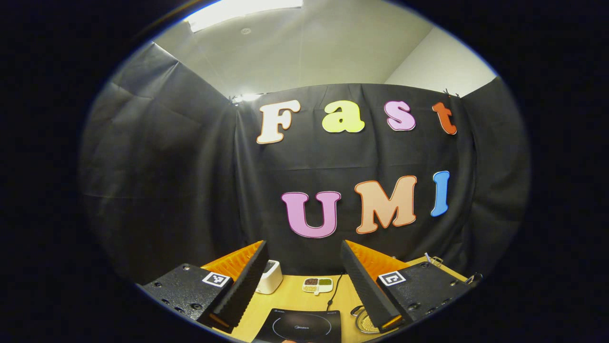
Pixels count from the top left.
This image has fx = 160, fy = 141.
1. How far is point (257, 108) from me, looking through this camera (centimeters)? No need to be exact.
80 cm
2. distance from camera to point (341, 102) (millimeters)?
719 mm
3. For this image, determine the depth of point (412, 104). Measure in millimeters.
668 mm
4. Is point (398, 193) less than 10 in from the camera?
no
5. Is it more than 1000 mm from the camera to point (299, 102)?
no
